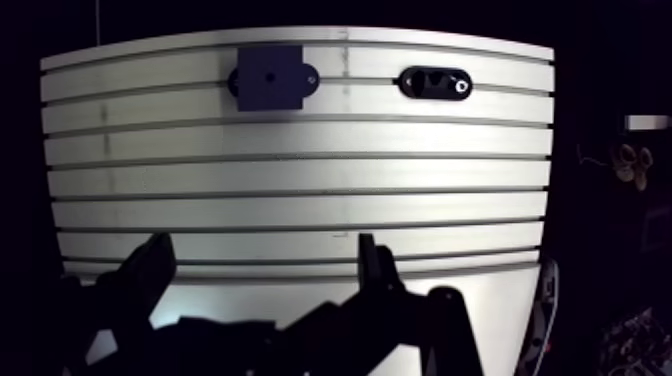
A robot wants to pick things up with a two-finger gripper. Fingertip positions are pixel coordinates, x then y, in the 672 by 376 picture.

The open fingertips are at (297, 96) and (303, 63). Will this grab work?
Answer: No

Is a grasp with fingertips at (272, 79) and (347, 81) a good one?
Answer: No

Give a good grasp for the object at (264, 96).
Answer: [[235, 81], [309, 78]]

